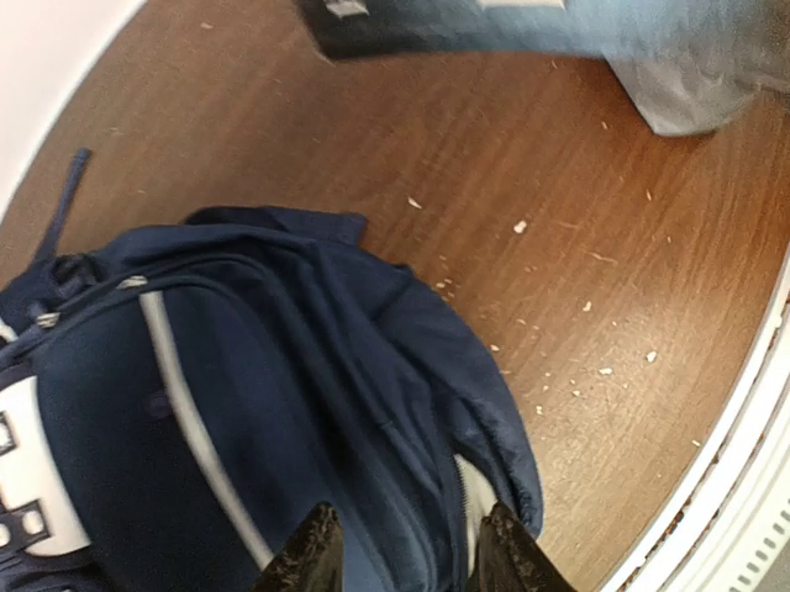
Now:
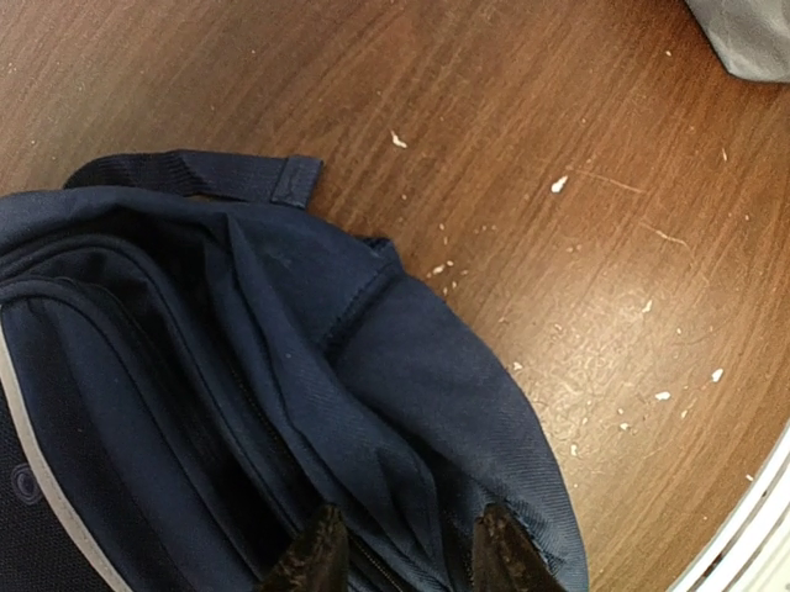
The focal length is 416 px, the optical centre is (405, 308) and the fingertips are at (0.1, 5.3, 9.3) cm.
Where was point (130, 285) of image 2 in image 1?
[250, 282]
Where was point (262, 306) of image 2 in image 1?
[338, 294]
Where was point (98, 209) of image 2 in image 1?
[231, 236]
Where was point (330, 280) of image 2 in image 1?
[372, 284]
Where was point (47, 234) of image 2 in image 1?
[193, 253]
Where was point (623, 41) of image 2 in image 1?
[569, 121]
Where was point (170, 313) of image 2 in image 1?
[279, 297]
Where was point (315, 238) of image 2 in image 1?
[362, 261]
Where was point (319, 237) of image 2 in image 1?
[364, 261]
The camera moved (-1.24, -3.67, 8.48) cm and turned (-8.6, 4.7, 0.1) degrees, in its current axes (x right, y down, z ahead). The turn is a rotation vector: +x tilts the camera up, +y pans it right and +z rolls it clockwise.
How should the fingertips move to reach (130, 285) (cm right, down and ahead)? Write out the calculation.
Match in image 1: (250, 282)
Lens distortion: too large to triangulate
Depth: about 11.2 cm
Right of the camera: about -8.7 cm
Down from the camera: about -0.7 cm
Offset = (right, down, depth) - fingertips = (-8.7, -0.7, 11.2) - (0.1, 5.3, 9.3) = (-8.8, -6.0, 1.9) cm
If I closed now, would that point be between the fingertips? no
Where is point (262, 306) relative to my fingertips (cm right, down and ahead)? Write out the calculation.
Match in image 1: (338, 294)
Lens distortion: small
Corrected for the turn = (338, 294) rotated by (8.6, -4.7, -0.1) degrees = (301, 230)
Disparity in y = 230 - 306 = -76 px
Pixels from centre = 230 - 308 = -78 px
Depth = (focal length * move down - pixels from centre * move ahead) / disparity = (416 * (-3.67) - (-78) * 8.48) / (-76) = (-1526.72 - (-661.44)) / (-76) = -865.28 / (-76) = 11.4 cm
Right of the camera: about -4.1 cm
Down from the camera: about -0.1 cm
Offset = (right, down, depth) - fingertips = (-4.1, -0.1, 11.4) - (0.1, 5.3, 9.3) = (-4.2, -5.4, 2.1) cm
If I closed now, would that point be between the fingertips? no
